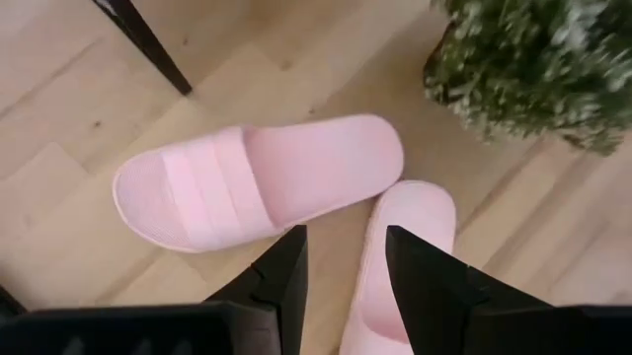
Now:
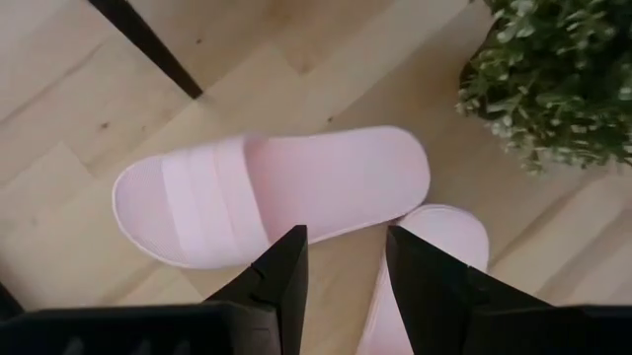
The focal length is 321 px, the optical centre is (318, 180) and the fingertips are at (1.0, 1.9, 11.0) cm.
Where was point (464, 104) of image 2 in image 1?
[431, 89]
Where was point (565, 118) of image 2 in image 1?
[508, 98]
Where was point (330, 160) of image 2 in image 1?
[316, 146]
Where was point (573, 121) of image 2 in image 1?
[515, 100]
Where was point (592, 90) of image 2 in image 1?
[527, 74]
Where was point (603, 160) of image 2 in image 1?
[539, 131]
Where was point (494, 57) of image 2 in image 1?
[453, 50]
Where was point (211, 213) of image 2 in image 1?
[215, 199]
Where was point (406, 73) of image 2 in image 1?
[377, 67]
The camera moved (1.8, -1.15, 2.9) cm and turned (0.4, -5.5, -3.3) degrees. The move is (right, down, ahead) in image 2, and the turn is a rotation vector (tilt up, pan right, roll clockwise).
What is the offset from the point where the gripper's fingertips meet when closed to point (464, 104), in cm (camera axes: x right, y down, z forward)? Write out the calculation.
In image 1: (431, 89)
Lens distortion: small
Corrected for the turn = (431, 89) rotated by (-0.4, 5.5, 3.3) degrees = (472, 96)
Disparity in x = 472 − 464 = 8 px, too small to triangulate
Depth ≈ 18.3 cm
Right of the camera = (x − centre x) × depth ÷ focal length = (464 − 318) × 18.3 ÷ 321 = 8.3 cm
Down from the camera = (y − centre y) × depth ÷ focal length = (104 − 180) × 18.3 ÷ 321 = -4.3 cm
From the fingertips = (right, down, depth) − fingertips = (8.3, -4.3, 18.3) − (1.0, 1.9, 11.0) = (7.3, -6.2, 7.3) cm
Would the fingertips close on that exact spot? no
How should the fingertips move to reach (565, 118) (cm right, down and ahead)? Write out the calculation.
In image 1: (508, 98)
Lens distortion: small
Corrected for the turn = (508, 98) rotated by (-0.4, 5.5, 3.3) degrees = (557, 108)
Disparity in y = 108 − 118 = -10 px
Pixels from centre = 108 − 180 = -72 px
Depth = (focal length × move down − pixels from centre × move ahead) ÷ disparity = (321 × (-1.15) − (-72) × 2.9) ÷ (-10) = (-369.15 − (-208.8)) ÷ (-10) = -160.35 ÷ (-10) = 16.0 cm
Right of the camera ≈ 12.5 cm
Down from the camera ≈ -3.1 cm
From the fingertips = (right, down, depth) − fingertips = (12.5, -3.1, 16.0) − (1.0, 1.9, 11.0) = (11.5, -5.0, 5.0) cm
Would the fingertips close on that exact spot? no
